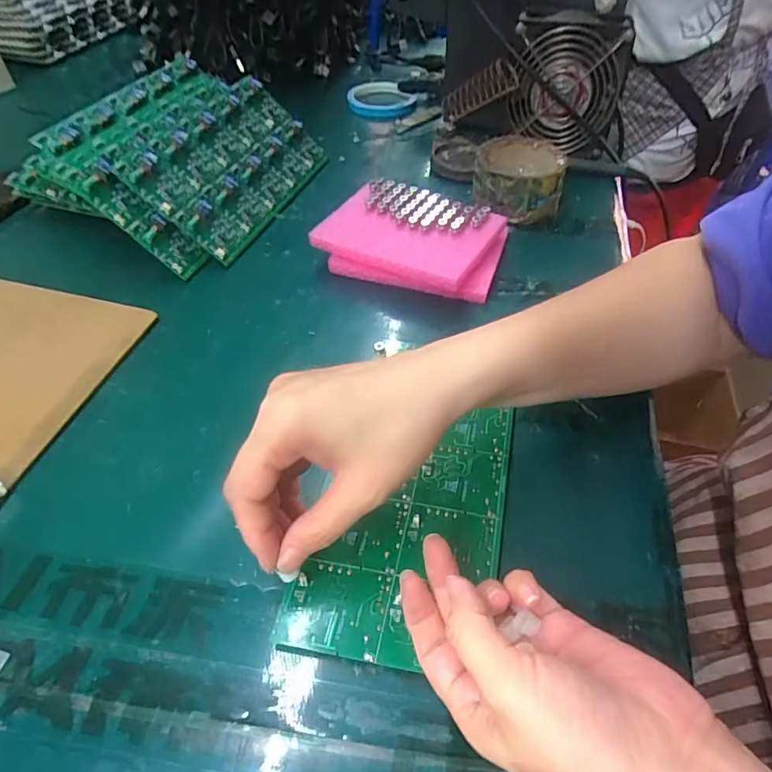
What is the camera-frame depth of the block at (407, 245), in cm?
43.8
